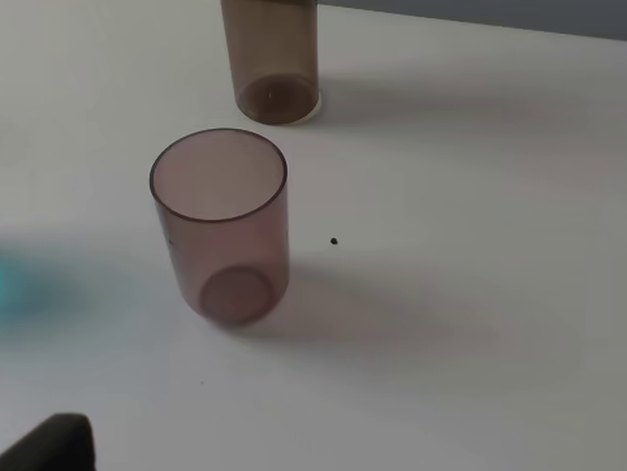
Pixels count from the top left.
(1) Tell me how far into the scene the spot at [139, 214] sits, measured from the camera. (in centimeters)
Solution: Estimated at 50.7 cm.
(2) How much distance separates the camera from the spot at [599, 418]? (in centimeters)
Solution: It's roughly 40.4 cm from the lens.
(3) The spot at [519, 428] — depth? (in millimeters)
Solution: Depth: 400 mm.
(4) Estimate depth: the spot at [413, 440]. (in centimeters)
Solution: About 39.6 cm from the camera.
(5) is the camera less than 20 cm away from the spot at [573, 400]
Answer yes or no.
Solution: No.
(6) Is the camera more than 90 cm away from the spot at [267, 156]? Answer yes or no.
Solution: No.
